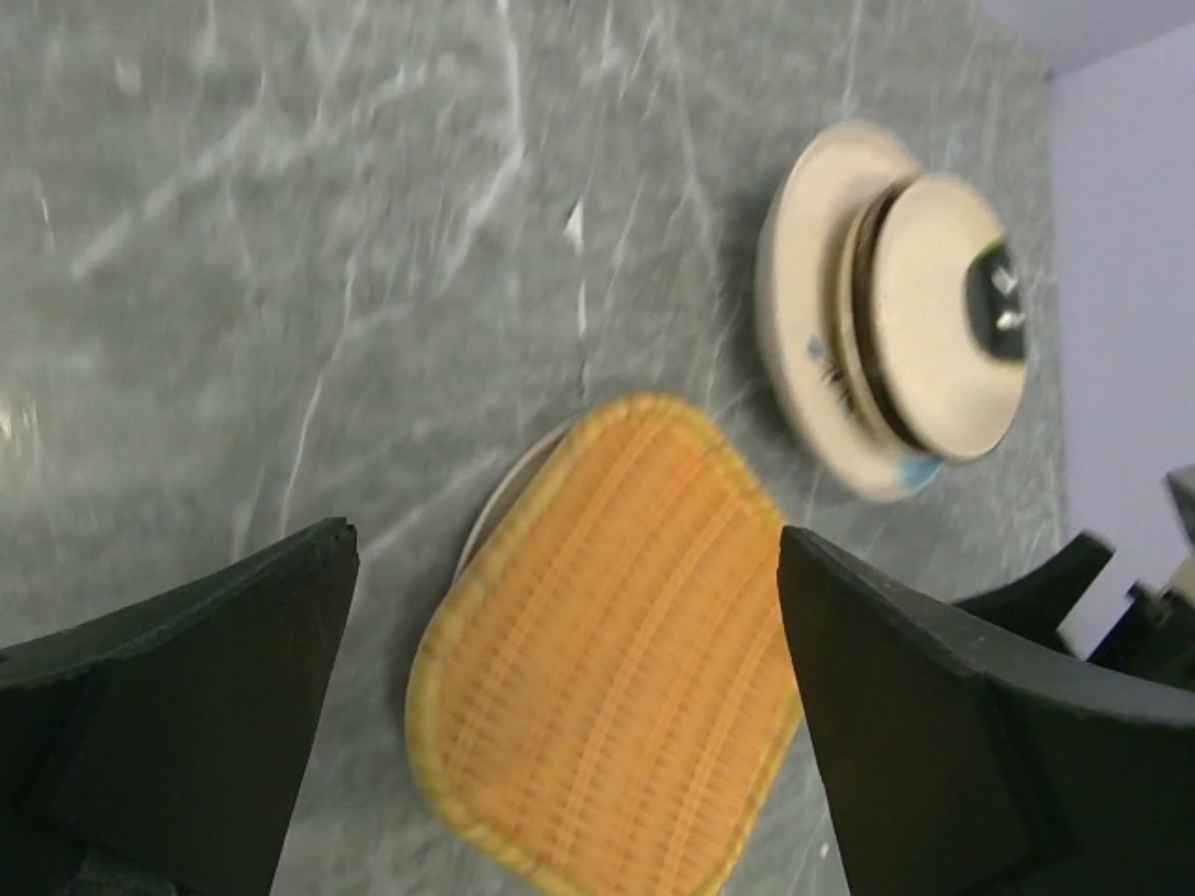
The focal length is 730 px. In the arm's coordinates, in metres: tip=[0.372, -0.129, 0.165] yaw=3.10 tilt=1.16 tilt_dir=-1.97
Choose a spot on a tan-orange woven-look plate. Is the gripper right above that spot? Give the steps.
Tan-orange woven-look plate: at (604, 708)
Spot straight below the gripper: (325, 547)
Gap right in the picture ~ 0.116 m
Gap up in the picture ~ -0.064 m
Picture right, in the arm's axes = (cos(yaw), sin(yaw)) = (cos(3.10), sin(3.10)) = (-0.999, 0.042)
Picture up, in the arm's axes = (-sin(yaw), cos(yaw)) = (-0.042, -0.999)
Move = gap right * picture right + gap up * picture up = 0.116 * (-0.999, 0.042) + (-0.064) * (-0.042, -0.999) = (-0.113, 0.069) m
New position = tip + move = (0.372, -0.129) + (-0.113, 0.069) = (0.259, -0.060) m
Distance to move = sqrt((-0.113)**2 + 0.069**2) = 0.132 m
Lined up (within 0.02 m)? 0.132 >= 0.02, so no
